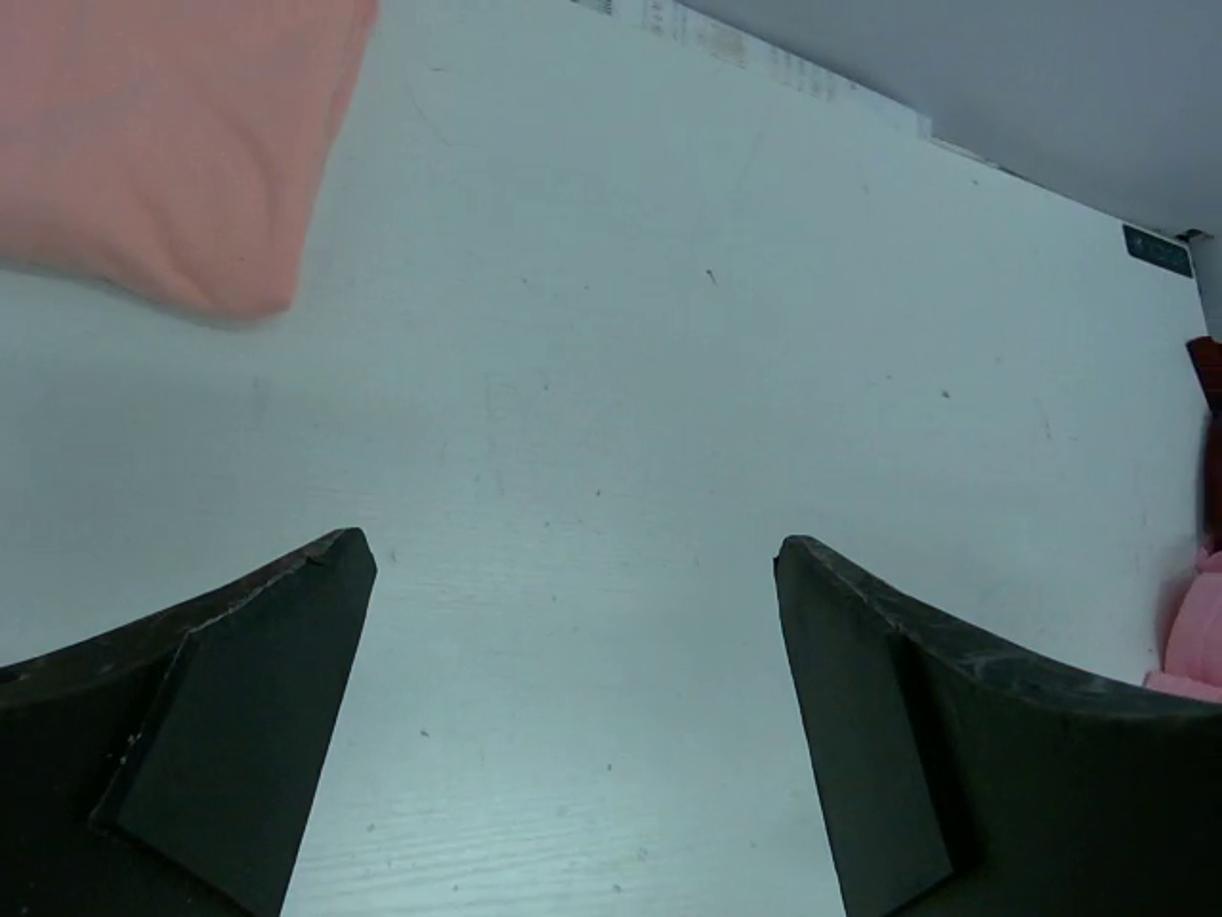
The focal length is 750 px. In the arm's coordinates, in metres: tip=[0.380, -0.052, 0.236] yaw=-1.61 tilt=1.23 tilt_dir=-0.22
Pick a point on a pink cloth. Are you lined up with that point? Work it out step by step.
Pink cloth: at (172, 125)
Spot straight below the gripper: (369, 633)
Offset right in the image ≈ -0.110 m
Offset up in the image ≈ 0.210 m
Image right, in the arm's axes = (cos(yaw), sin(yaw)) = (cos(-1.61), sin(-1.61)) = (-0.039, -0.999)
Image up, in the arm's axes = (-sin(yaw), cos(yaw)) = (0.999, -0.039)
Move = offset right · image right + offset up · image up = -0.110 · (-0.039, -0.999) + 0.210 · (0.999, -0.039) = (0.214, 0.102) m
New position = tip + move = (0.380, -0.052) + (0.214, 0.102) = (0.594, 0.050) m
Distance to move = √(0.214² + 0.102²) = 0.237 m
Lined up (within 0.02 m)? 0.237 ≥ 0.02, so no
